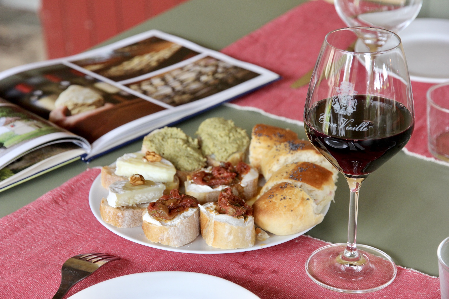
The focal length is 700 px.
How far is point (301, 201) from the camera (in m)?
0.674
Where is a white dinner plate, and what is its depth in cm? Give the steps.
Position in the image: (185, 248)
Endpoints: (92, 212), (311, 228)
Span in the image = √((311 − 92)² + (228 − 212)²) = 220 px
Physical span ≈ 21.2 cm
Depth = focal length × physical span / span in the image = 700 × 21.2 / 220 = 67.5 cm
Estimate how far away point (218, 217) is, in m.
0.664
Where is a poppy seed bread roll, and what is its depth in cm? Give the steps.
Position in the image: (305, 181)
Endpoints: (273, 173), (336, 188)
Span in the image = √((336 − 273)² + (188 − 173)²) = 65 px
Physical span ≈ 6.5 cm
Depth = focal length × physical span / span in the image = 700 × 6.5 / 65 = 70.0 cm
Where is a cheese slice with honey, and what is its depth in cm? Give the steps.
Position in the image: (145, 168)
Endpoints: (115, 162), (175, 173)
Span in the image = √((175 − 115)² + (173 − 162)²) = 61 px
Physical span ≈ 6.3 cm
Depth = focal length × physical span / span in the image = 700 × 6.3 / 61 = 72.3 cm
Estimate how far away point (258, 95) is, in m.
0.971
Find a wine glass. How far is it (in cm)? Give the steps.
Position in the image: (357, 140)
Endpoints: (348, 291), (363, 27)
Span in the image = √((363 − 348)² + (291 − 27)²) = 264 px
Physical span ≈ 22.3 cm
Depth = focal length × physical span / span in the image = 700 × 22.3 / 264 = 59.1 cm
